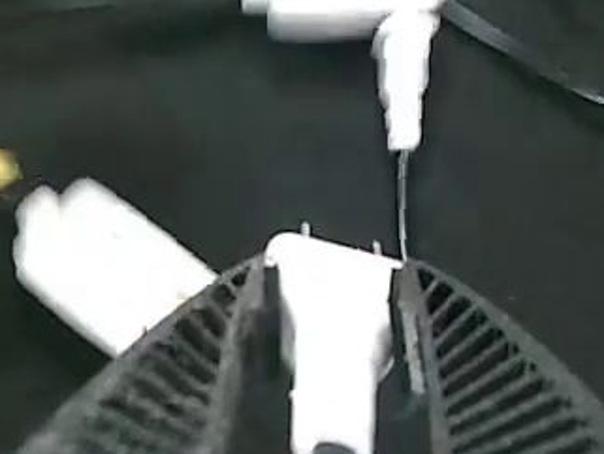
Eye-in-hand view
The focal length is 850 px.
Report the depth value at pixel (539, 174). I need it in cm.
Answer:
It's roughly 26.2 cm from the lens.
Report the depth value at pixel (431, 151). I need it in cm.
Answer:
It's roughly 26.2 cm from the lens.
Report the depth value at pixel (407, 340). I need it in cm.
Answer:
It's roughly 11.2 cm from the lens.
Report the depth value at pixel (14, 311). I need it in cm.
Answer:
It's roughly 24.6 cm from the lens.
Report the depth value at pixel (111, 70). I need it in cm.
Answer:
It's roughly 26.3 cm from the lens.
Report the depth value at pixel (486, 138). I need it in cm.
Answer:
It's roughly 26.4 cm from the lens.
